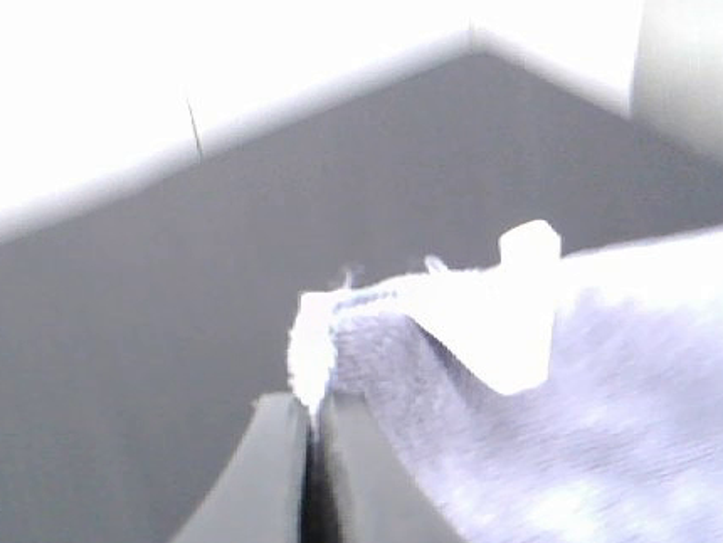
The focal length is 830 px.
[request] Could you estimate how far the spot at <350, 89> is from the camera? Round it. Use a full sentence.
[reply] In camera coordinates, the spot at <350, 89> has a depth of 105 cm.
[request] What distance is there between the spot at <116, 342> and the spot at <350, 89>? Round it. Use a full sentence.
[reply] The estimated distance from the spot at <350, 89> to the spot at <116, 342> is 48 cm.
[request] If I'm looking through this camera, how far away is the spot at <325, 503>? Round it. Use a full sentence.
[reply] The estimated depth of the spot at <325, 503> from the camera is 10 cm.
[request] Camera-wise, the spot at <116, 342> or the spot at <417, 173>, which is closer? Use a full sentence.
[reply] In the depth comparison of the spot at <116, 342> and the spot at <417, 173>, the closer one is the spot at <116, 342>.
